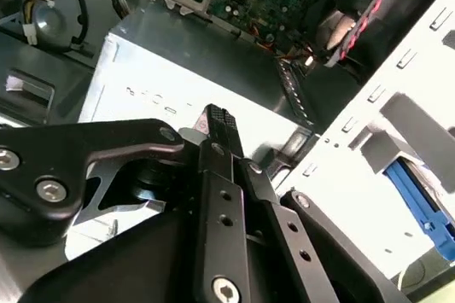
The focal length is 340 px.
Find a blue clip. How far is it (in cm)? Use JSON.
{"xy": [428, 212], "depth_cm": 30.1}
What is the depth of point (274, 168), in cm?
22.0
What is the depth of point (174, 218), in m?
0.09
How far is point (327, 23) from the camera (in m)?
0.24
